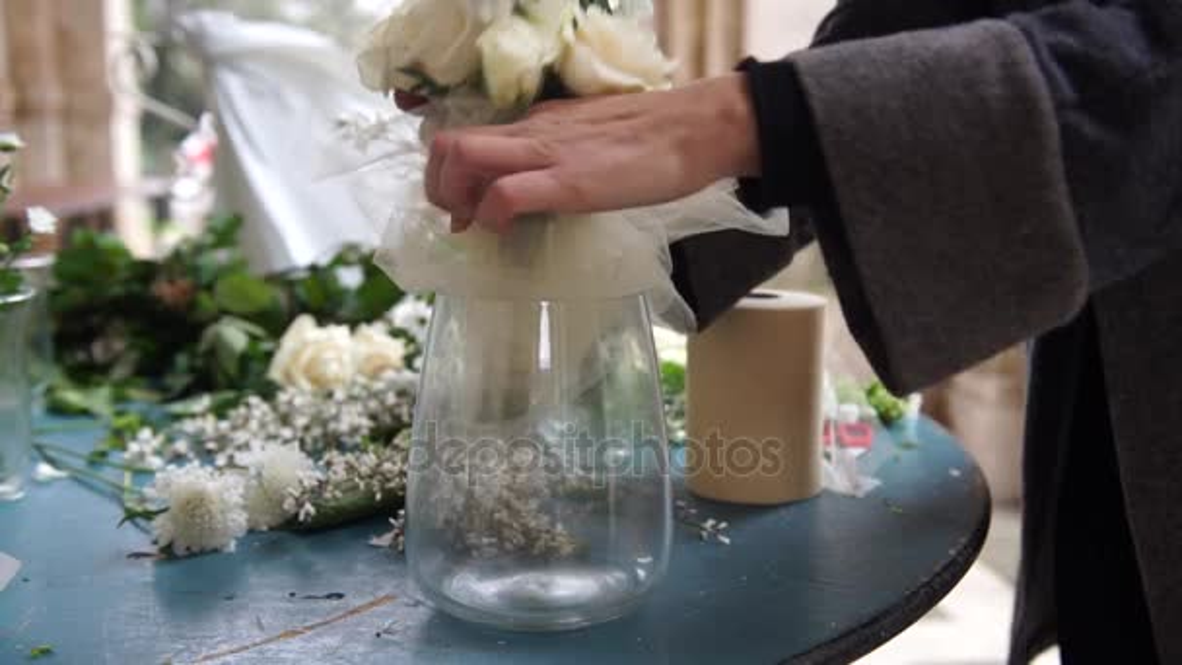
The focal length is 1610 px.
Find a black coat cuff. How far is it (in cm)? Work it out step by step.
Location: (784, 140)
Edges: (774, 63), (792, 205)
Apparent size = sqrt((792 - 774)^2 + (205 - 63)^2) = 143 px
Physical size: about 7.7 cm
Depth = focal length * physical size / apparent size = 1610 * 7.7 / 143 = 86.7 cm
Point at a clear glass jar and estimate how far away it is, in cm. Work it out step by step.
Location: (539, 463)
Edges: (531, 627), (547, 304)
Apparent size = sqrt((547 - 531)^2 + (627 - 304)^2) = 323 px
Physical size: about 19.4 cm
Depth = focal length * physical size / apparent size = 1610 * 19.4 / 323 = 96.7 cm
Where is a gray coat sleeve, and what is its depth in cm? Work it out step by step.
Location: (943, 195)
Edges: (916, 32), (971, 362)
Apparent size = sqrt((971 - 916)^2 + (362 - 32)^2) = 335 px
Physical size: about 18.1 cm
Depth = focal length * physical size / apparent size = 1610 * 18.1 / 335 = 87.0 cm
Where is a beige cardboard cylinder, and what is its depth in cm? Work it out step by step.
Location: (759, 401)
Edges: (743, 502), (774, 292)
Apparent size = sqrt((774 - 743)^2 + (502 - 292)^2) = 212 px
Physical size: about 15.6 cm
Depth = focal length * physical size / apparent size = 1610 * 15.6 / 212 = 118.5 cm
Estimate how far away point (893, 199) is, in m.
0.870
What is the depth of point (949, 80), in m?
0.864
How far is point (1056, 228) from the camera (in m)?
0.871
